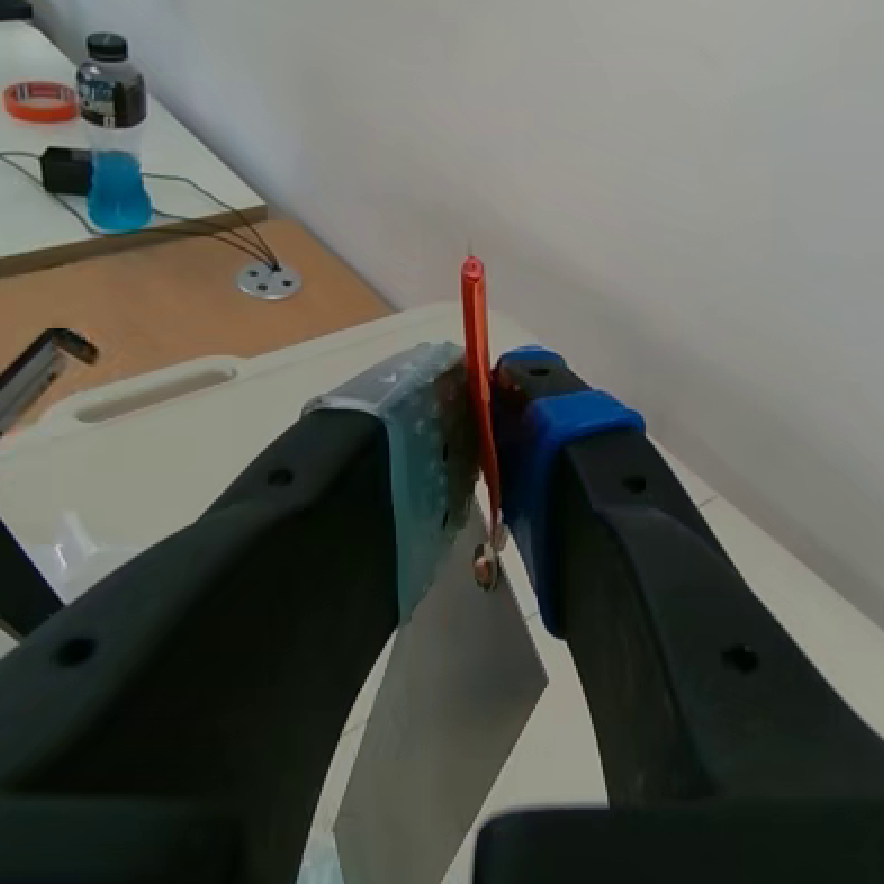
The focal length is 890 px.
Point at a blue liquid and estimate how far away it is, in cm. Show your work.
Position in the image: (118, 201)
Endpoints: (120, 151), (120, 232)
Size in the image = 232 - 151 = 81 px
True size ≈ 9.4 cm
Distance from the camera = focal length * true size / size in the image = 890 * 9.4 / 81 = 103.3 cm
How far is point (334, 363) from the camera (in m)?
0.625
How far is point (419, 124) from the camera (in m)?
0.921
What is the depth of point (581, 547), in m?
0.093
